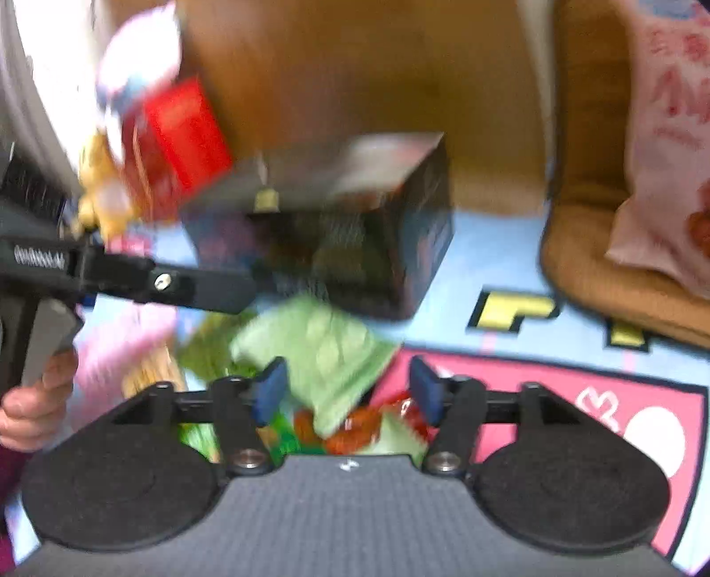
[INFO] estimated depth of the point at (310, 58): 28.2 centimetres
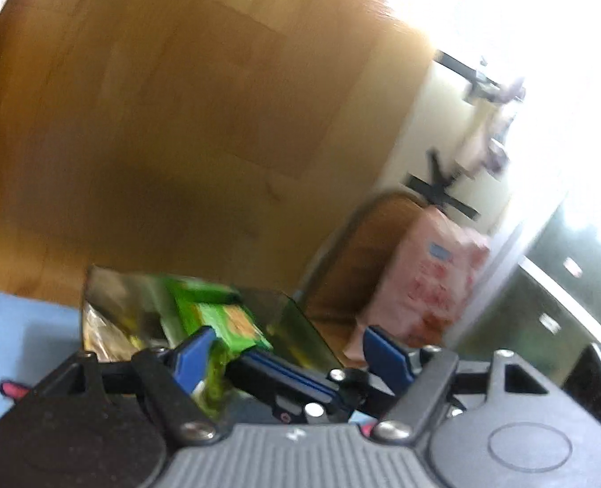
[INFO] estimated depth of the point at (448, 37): 31.9 centimetres
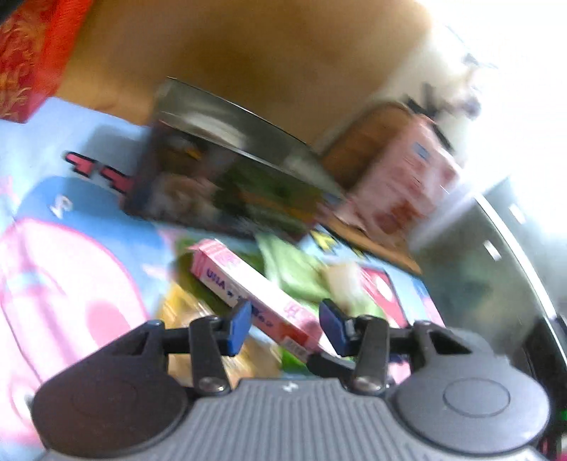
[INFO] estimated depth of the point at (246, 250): 24.1 centimetres
